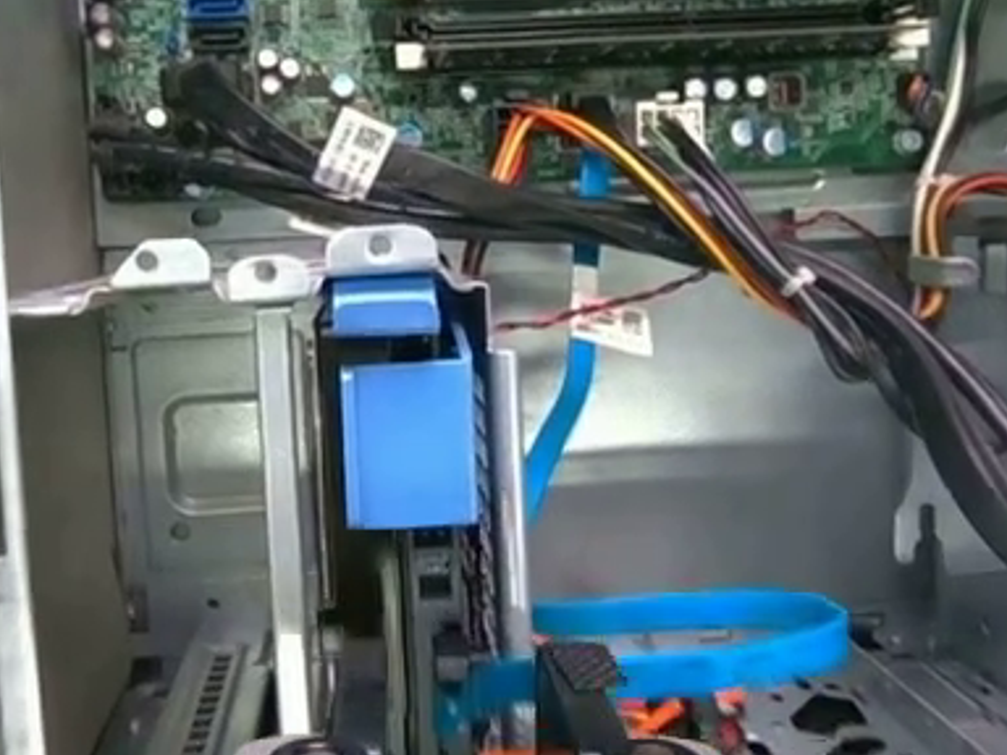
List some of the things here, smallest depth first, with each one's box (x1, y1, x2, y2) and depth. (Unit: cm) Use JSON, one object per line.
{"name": "blue plastic drive caddy", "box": [330, 273, 480, 530], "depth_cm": 16.4}
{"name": "black RAM slot", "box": [380, 3, 923, 73], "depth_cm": 28.8}

